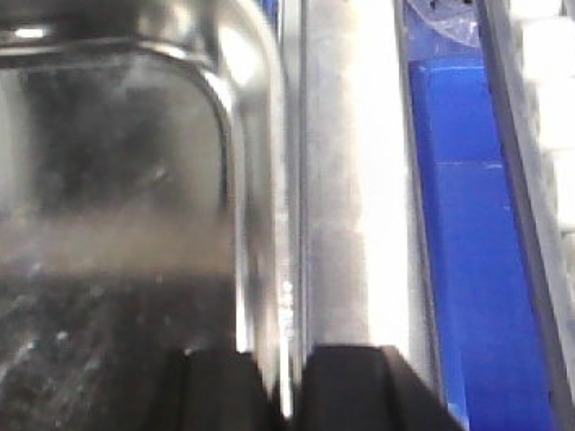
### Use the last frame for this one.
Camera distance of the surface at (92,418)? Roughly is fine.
Approximately 0.20m.

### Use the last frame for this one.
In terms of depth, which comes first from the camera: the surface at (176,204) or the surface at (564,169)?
I'd say the surface at (176,204).

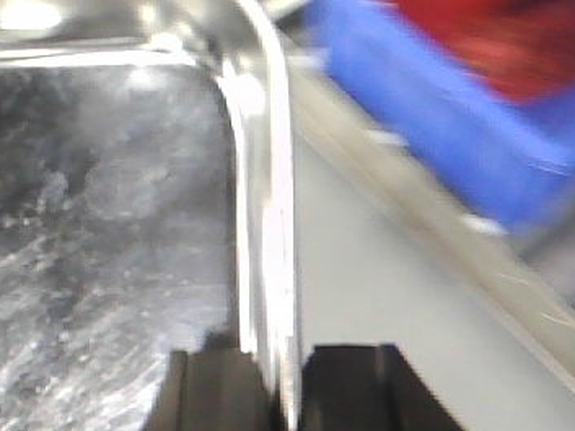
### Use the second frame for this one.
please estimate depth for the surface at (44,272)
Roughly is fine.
Roughly 0.16m from the viewpoint.

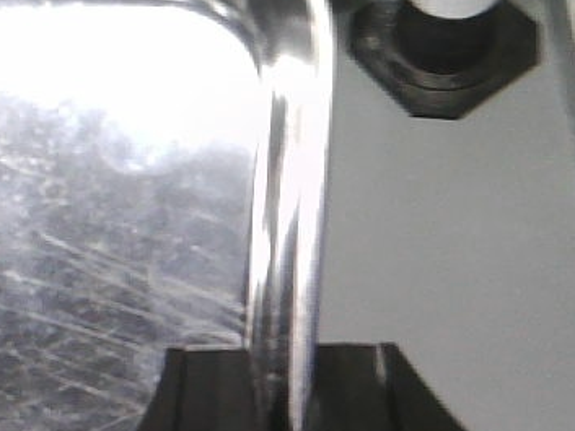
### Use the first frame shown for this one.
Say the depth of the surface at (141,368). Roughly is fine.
Its depth is about 0.21m.

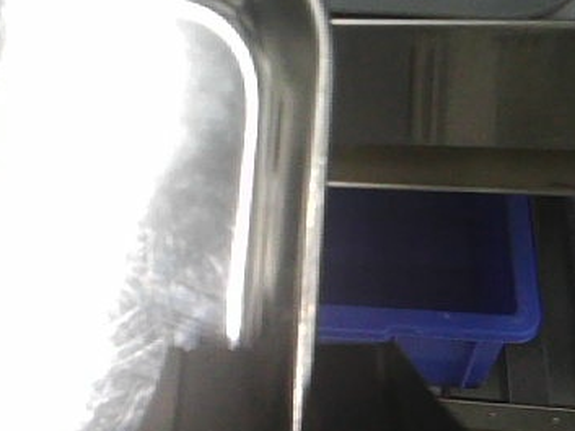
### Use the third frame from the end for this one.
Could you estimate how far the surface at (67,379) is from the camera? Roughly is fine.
It's about 0.15m away.

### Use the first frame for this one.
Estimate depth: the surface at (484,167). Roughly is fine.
The surface at (484,167) sits about 0.96m away.

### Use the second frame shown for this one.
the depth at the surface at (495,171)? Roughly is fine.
0.78m from the camera.

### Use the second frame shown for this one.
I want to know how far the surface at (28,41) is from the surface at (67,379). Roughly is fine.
approx 0.08m

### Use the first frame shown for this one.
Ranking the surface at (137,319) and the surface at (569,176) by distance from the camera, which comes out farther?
The surface at (569,176) lies farther out.

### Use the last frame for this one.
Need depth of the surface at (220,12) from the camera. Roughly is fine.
Around 0.16m.

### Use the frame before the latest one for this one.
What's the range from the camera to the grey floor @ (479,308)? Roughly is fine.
The grey floor @ (479,308) sits about 1.03m away.

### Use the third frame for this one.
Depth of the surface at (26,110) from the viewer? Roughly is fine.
Roughly 0.15m from the viewpoint.

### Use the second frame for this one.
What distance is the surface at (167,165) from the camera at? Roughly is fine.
It's about 0.16m away.

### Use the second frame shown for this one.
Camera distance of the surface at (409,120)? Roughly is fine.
Roughly 0.87m.

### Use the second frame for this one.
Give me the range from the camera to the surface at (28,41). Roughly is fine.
The camera is 0.18m from the surface at (28,41).

